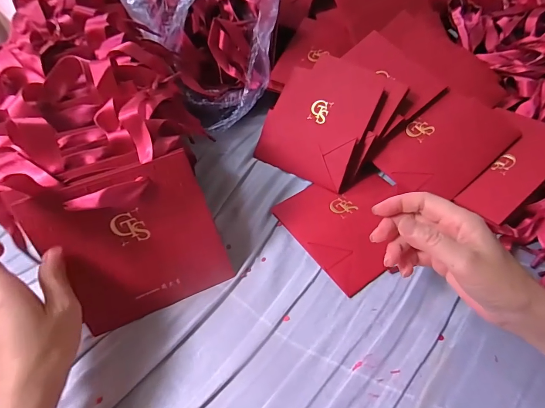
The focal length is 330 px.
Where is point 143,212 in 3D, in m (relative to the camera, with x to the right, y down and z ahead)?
(-0.115, 0.007, 0.317)

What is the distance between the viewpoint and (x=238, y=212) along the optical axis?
41.0 centimetres

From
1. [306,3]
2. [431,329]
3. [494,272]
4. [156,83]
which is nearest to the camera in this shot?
[494,272]

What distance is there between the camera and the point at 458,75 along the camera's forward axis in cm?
40.4

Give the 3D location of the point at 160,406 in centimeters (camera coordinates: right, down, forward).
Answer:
(-9.1, 16.8, 28.8)

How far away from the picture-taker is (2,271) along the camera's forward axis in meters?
0.27

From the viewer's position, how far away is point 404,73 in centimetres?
42.0

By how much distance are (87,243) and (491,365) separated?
366 millimetres

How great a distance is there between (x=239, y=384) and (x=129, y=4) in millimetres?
499

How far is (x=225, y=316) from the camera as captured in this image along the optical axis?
32.9cm

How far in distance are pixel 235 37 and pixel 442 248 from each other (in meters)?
0.43

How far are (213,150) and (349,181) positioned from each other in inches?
8.09

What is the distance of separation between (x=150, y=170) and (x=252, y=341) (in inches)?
7.03

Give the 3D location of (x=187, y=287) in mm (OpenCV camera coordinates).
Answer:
(-84, 84, 346)

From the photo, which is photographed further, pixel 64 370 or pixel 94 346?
pixel 94 346

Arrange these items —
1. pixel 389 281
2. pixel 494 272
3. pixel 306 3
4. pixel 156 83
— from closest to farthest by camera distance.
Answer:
pixel 494 272, pixel 389 281, pixel 156 83, pixel 306 3

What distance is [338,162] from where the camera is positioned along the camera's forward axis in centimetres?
39.8

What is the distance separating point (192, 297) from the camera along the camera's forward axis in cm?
35.0

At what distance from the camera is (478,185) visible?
0.35 metres

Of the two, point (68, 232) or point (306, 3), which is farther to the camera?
point (306, 3)

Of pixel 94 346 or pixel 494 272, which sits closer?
pixel 494 272

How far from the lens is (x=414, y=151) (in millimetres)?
390

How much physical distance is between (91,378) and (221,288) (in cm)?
13.2
